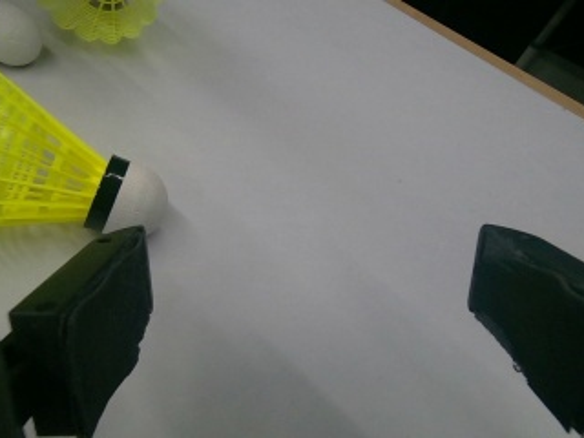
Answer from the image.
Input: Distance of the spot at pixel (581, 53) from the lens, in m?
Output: ~1.318 metres
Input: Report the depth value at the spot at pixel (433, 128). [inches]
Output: ~10.1 inches
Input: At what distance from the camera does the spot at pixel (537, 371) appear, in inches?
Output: ~3.0 inches
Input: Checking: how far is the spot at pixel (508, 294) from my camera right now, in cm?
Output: ~8.3 centimetres
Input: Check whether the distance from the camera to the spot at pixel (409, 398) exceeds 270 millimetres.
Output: No
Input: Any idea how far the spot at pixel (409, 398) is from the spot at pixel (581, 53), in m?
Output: ~1.602 metres
